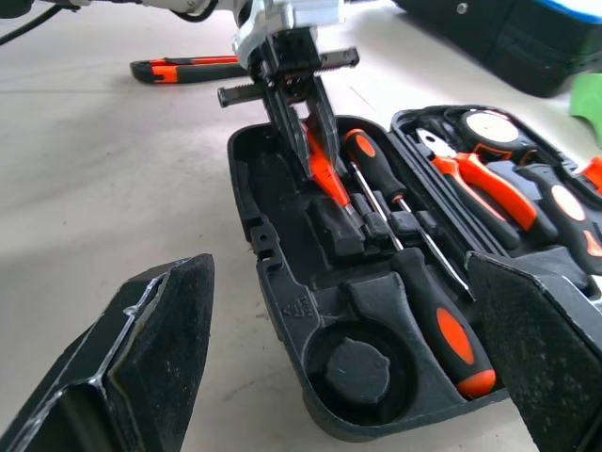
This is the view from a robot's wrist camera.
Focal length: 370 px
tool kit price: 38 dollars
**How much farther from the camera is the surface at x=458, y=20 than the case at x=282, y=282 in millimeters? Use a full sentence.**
Behind the case at x=282, y=282, at a greater camera distance, sits the surface at x=458, y=20, by 262 mm.

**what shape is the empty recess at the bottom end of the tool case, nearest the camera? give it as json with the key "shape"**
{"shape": "round"}

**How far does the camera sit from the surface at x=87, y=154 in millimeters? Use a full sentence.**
The range from the camera to the surface at x=87, y=154 is 308 mm.

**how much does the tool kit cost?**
the tool kit costs 38 dollars.

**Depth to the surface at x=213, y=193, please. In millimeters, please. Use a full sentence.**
The surface at x=213, y=193 sits 288 mm from the camera.

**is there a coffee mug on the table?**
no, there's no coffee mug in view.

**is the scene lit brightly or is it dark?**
it's brightly lit, with the pale table surface showing clearly.

